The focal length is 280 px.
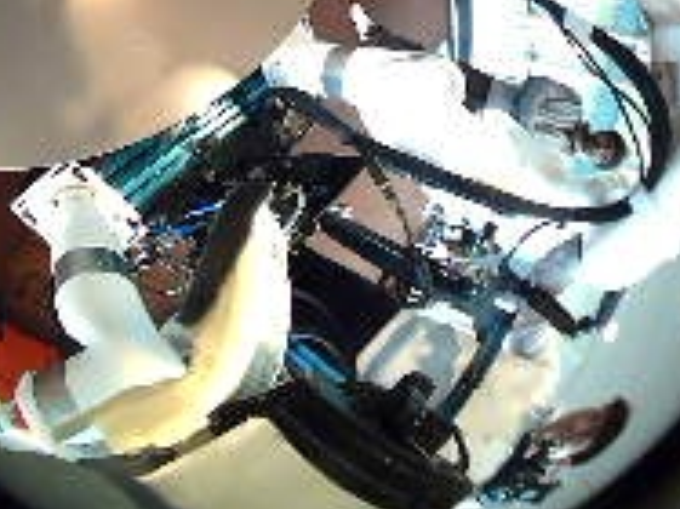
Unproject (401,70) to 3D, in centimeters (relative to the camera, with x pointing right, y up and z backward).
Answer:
(8.2, 20.4, -27.5)

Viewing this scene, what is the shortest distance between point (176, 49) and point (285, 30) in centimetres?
17.0

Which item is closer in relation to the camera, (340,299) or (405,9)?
(340,299)

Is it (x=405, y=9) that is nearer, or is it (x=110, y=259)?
(x=110, y=259)

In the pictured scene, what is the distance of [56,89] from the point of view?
0.507ft

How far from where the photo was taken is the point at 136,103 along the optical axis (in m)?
0.226

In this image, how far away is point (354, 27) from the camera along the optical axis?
4.142 ft

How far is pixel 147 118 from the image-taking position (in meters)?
0.248

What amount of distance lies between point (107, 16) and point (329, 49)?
0.316m

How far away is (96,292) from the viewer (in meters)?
0.227

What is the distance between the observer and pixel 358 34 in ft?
4.340

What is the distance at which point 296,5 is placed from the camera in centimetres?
27.5

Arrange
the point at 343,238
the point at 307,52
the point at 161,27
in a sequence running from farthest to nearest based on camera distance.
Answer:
the point at 343,238
the point at 307,52
the point at 161,27

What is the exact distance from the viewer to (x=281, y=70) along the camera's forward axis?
0.386 m

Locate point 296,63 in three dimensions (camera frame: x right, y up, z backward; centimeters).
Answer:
(-6.8, 29.6, -36.5)

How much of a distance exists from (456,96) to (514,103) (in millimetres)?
1137

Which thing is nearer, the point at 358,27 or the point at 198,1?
the point at 198,1

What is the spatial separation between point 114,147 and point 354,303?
710mm

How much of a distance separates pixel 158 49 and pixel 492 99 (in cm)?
140.6

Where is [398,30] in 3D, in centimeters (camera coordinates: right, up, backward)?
(51.7, 158.9, -159.5)

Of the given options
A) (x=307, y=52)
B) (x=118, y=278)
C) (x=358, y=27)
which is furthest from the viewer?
(x=358, y=27)

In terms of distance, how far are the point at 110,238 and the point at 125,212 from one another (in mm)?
89

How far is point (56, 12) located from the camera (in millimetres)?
101
